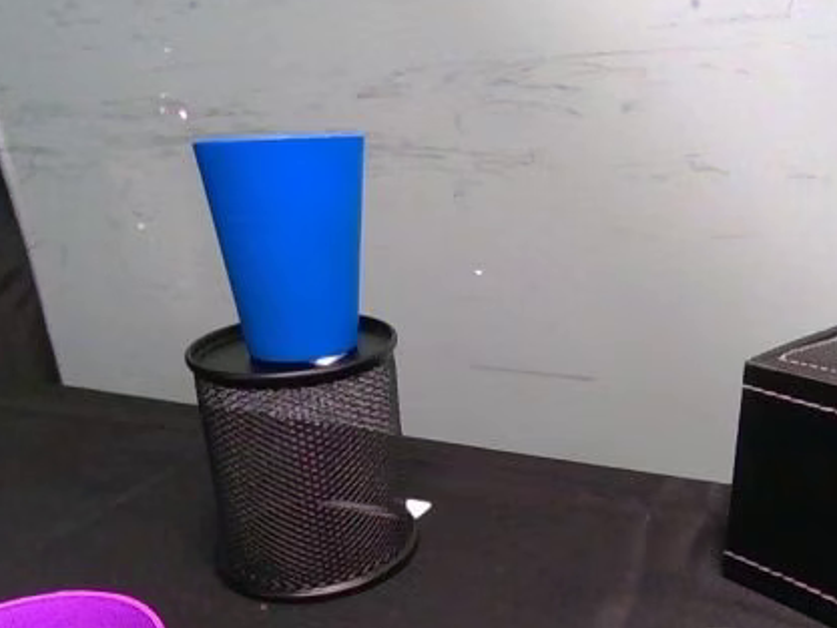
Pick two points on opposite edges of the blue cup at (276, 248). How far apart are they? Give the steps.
Real span ≈ 5.1 cm
Edges: (221, 250), (360, 246)
Apparent span = √((360 - 221)² + (250 - 246)²) = 139 px
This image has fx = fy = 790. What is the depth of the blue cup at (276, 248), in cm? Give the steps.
Depth = focal length · real span / apparent span = 790 · 5.1 / 139 = 29.0 cm
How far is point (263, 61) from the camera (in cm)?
73.4
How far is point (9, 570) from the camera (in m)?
0.349
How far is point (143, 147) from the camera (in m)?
0.831
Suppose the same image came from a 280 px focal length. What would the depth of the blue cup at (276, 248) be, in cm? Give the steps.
Depth = focal length · real span / apparent span = 280 · 5.1 / 139 = 10.3 cm
